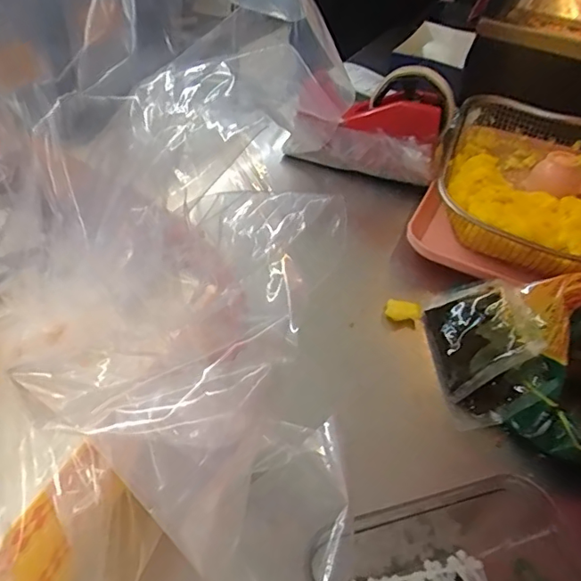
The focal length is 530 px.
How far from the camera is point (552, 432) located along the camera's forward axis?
342 mm

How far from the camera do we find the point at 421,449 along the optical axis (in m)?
0.37

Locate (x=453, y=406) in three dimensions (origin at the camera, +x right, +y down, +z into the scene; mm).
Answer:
(114, 81, 374)

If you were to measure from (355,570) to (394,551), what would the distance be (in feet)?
0.09

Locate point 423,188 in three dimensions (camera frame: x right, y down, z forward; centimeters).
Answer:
(13.7, -10.5, 55.2)

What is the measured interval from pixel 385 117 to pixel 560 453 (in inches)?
14.33

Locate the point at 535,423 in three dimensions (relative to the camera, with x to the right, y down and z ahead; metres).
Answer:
(0.159, 0.086, 0.347)

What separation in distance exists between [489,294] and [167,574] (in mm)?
292

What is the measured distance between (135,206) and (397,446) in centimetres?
26.9

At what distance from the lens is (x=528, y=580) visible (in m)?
0.25

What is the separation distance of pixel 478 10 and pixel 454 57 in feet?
0.37

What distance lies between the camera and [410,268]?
491 millimetres

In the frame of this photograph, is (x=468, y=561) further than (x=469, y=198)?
No

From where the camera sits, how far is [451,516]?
29.1cm

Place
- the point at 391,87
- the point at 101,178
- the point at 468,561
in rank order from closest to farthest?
the point at 101,178 < the point at 468,561 < the point at 391,87

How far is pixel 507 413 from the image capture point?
35.7 cm

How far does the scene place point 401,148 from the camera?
54.9 cm

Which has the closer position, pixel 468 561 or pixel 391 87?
pixel 468 561

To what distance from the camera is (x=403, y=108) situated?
21.21 inches

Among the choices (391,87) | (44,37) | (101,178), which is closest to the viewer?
(44,37)

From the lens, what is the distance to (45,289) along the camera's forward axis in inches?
7.31

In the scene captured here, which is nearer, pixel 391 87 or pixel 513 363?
pixel 513 363

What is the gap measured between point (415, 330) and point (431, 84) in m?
0.26
